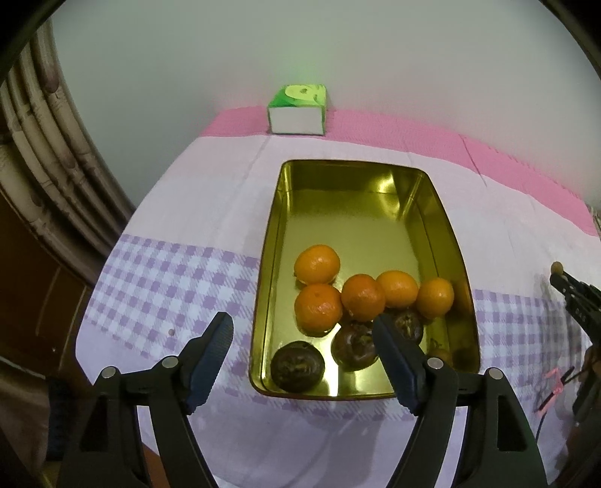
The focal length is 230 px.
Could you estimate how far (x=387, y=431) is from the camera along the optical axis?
0.142 metres

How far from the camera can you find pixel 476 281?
0.689ft

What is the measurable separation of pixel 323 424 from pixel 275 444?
0.144 ft

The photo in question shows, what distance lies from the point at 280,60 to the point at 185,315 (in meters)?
0.488

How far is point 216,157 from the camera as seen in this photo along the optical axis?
346 millimetres

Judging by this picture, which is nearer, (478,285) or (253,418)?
(253,418)

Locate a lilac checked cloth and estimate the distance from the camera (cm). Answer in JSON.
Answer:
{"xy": [169, 277], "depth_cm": 22.7}

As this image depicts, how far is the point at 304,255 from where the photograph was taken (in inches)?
7.88

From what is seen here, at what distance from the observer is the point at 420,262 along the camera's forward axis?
226mm

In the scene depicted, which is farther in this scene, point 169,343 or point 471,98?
point 471,98

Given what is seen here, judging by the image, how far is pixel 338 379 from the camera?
0.171 metres

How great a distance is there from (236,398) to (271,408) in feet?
0.102

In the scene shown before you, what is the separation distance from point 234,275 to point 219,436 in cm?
15.8

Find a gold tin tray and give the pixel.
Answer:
[274, 240]

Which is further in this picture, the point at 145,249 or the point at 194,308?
the point at 145,249

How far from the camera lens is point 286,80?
1.281 feet

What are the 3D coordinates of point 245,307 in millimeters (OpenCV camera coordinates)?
(-52, 50, 208)

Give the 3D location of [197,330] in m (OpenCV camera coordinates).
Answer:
(-0.099, 0.073, 0.196)

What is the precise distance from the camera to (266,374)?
0.174 meters
